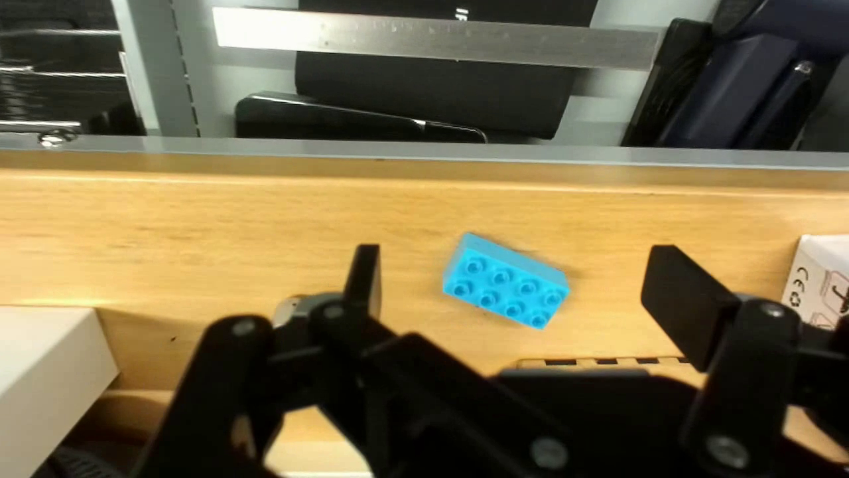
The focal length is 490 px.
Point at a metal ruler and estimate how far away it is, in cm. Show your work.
Pixel: (431, 38)
Opposite edges: (214, 27), (657, 51)
Apparent size = sqrt((657 - 214)^2 + (51 - 27)^2) = 444 px
True size: about 30.7 cm
Depth = focal length * true size / apparent size = 490 * 30.7 / 444 = 33.9 cm
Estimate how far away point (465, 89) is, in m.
0.362
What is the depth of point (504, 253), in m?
0.282
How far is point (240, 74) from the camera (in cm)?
39.0
